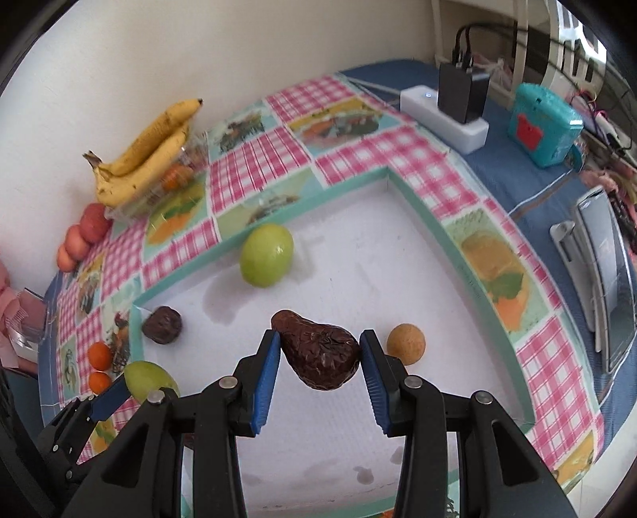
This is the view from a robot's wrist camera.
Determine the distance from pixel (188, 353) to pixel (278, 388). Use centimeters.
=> 9.7 centimeters
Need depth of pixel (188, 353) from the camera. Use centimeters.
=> 19.9 centimeters
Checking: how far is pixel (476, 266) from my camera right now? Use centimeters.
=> 16.8 centimeters
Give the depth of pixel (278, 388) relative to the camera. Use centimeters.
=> 16.9 centimeters
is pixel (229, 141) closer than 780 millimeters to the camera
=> Yes
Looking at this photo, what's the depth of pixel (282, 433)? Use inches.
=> 6.1 inches
